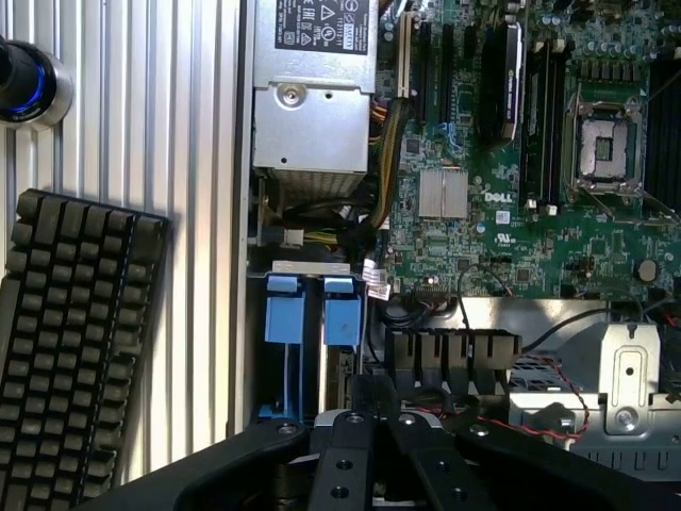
> what depth is the black keyboard at <75, 341> at
Measure in centimetres.
35.7
> Depth reading at the spot at <63, 154>, in centimetres?
38.4
> What's the camera's distance to the spot at <557, 139>, in centimetres?
38.2
> Please report the distance between the lens and the spot at <130, 69>. Measure in centimetres.
38.6
> distance camera the spot at <455, 254>
Measure in centimetres.
39.0
> 30 centimeters — is the spot at <391, 34> closer than that to the camera?
No
> Tell me the distance between the black keyboard at <75, 341> and the spot at <646, 132>. Measure in centimetres.
55.8
> How long would a straight line from the spot at <130, 69> to the spot at <455, 254> be, in centimetres?
34.9
